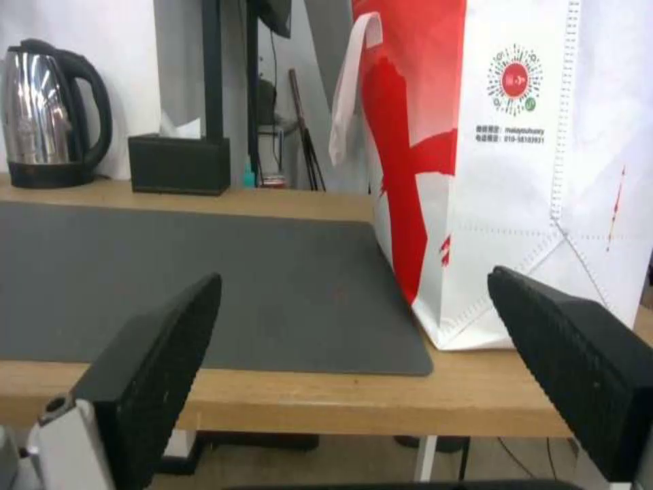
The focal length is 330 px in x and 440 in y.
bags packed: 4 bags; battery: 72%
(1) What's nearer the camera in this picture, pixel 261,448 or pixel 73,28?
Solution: I'd say pixel 73,28.
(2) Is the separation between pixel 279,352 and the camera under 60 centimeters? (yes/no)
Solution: yes
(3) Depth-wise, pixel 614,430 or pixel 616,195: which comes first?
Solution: It looks like pixel 614,430 is nearer.
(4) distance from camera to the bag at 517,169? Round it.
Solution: Estimated at 28 centimeters.
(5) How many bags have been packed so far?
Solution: 4 bags
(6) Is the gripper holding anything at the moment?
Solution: No, the gripper's jaws are open and not holding anything.
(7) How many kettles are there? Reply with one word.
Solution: One
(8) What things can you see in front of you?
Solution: I can see an electric kettle, a black box-like stand, a dark grey mat and a red and white bag on a wooden table.
